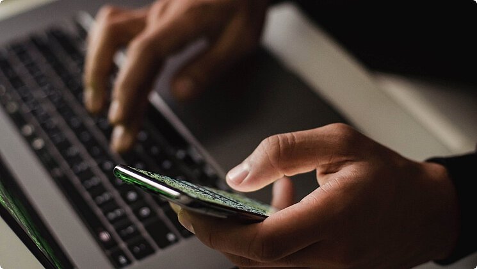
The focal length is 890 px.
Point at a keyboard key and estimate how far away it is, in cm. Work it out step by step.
Position in the image: (161, 234)
Endpoints: (148, 223), (172, 243)
Size in the image = sqrt((172 - 148)**2 + (243 - 223)**2) = 31 px
True size ~ 2.0 cm
Distance = focal length * true size / size in the image = 890 * 2.0 / 31 = 57.4 cm
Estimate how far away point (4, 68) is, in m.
0.711
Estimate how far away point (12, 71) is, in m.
0.709
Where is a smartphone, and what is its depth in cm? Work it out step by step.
Position in the image: (196, 195)
Endpoints: (113, 171), (267, 216)
Size in the image = sqrt((267 - 113)**2 + (216 - 171)**2) = 160 px
True size ~ 7.6 cm
Distance = focal length * true size / size in the image = 890 * 7.6 / 160 = 42.3 cm
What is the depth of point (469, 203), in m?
0.563
